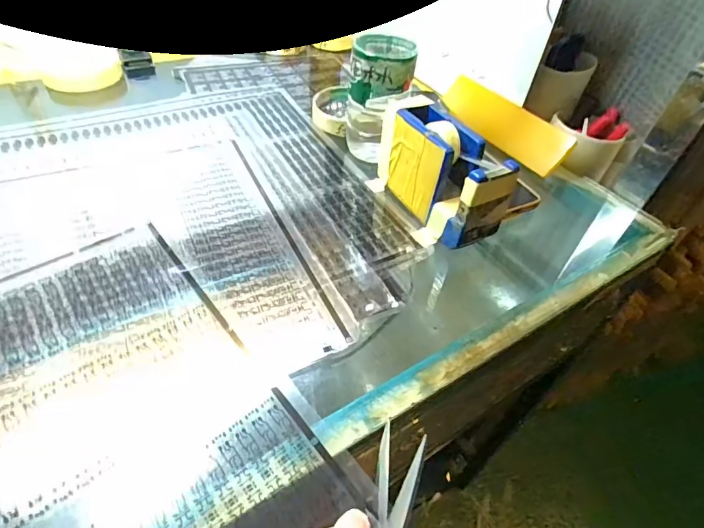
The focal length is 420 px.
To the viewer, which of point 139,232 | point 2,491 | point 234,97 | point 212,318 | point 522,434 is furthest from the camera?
point 522,434

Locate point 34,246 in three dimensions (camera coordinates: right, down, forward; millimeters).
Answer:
(-257, -14, 340)

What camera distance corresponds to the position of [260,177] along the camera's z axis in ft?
1.397

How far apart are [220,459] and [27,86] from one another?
0.612 metres

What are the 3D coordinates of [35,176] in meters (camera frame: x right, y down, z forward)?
(-0.305, -0.084, 0.405)

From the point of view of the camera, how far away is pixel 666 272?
0.817 m

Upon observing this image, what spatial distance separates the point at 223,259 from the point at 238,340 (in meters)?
0.082

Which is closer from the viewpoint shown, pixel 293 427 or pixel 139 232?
pixel 293 427

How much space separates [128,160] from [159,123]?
0.082 meters

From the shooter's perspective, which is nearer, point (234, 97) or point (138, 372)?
point (138, 372)

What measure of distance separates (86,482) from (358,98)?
372 mm

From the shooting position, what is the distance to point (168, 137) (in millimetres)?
466

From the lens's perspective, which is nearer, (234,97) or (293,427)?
(293,427)

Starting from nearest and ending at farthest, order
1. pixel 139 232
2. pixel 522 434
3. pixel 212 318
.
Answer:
pixel 212 318, pixel 139 232, pixel 522 434

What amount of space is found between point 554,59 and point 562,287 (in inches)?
13.07

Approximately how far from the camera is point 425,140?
14.04 inches

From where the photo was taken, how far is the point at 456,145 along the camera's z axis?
35.4 centimetres

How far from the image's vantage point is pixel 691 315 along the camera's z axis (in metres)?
1.023

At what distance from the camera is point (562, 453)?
3.368 feet

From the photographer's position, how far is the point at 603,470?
0.983 metres

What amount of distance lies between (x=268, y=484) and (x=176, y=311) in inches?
5.54

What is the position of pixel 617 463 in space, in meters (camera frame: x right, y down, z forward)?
(0.620, 0.465, 0.981)

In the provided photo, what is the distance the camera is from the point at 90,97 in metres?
0.571
